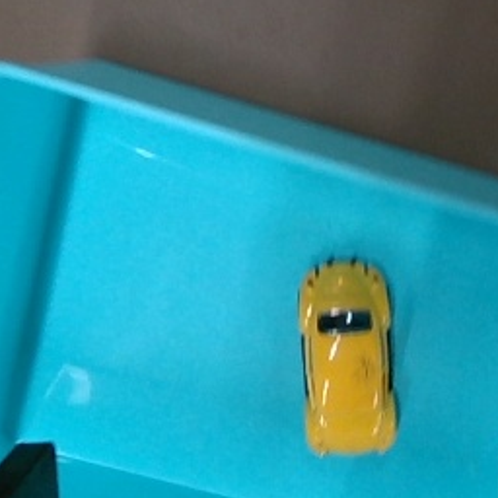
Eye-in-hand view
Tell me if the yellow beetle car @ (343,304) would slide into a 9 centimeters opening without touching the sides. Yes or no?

Yes

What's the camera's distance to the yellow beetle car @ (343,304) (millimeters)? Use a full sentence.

The camera sees the yellow beetle car @ (343,304) at a depth of 356 millimeters.

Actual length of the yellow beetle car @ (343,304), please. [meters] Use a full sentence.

In the real world, the longest dimension of the yellow beetle car @ (343,304) is about 0.095 meters.

